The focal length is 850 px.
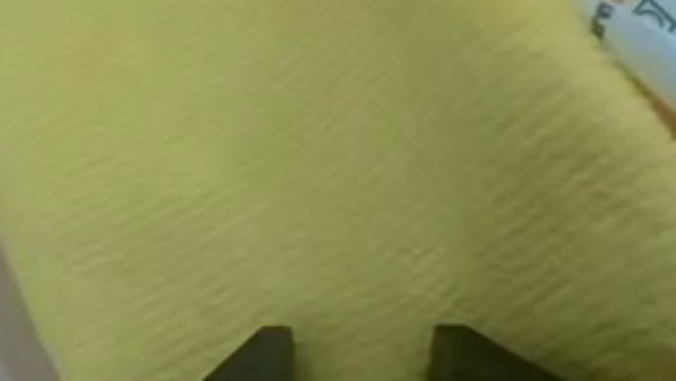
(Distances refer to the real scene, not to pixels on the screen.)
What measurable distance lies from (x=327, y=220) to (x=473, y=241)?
0.067 ft

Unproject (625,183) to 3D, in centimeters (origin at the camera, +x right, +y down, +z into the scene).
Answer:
(3.4, -0.1, 10.3)

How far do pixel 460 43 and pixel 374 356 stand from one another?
0.044 metres

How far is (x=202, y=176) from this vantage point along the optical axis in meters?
0.125

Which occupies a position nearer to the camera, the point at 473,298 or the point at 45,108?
the point at 473,298

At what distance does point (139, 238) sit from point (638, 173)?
6.8 cm

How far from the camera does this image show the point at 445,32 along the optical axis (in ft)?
0.386

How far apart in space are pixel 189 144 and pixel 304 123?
0.70 inches

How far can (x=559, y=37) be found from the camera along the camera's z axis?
0.109m

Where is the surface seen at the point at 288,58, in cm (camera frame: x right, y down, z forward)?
(-0.8, -2.0, 12.8)

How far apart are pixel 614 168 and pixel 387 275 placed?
0.032 meters

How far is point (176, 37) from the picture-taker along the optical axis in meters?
0.133

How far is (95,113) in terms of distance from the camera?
0.131 m

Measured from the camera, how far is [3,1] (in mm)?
140

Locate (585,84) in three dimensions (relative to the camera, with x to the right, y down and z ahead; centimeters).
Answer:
(3.0, -1.3, 10.6)

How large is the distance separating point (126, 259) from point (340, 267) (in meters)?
0.032

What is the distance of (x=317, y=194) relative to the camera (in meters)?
0.121

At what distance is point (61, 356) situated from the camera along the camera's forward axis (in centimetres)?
11.9

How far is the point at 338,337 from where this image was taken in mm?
113
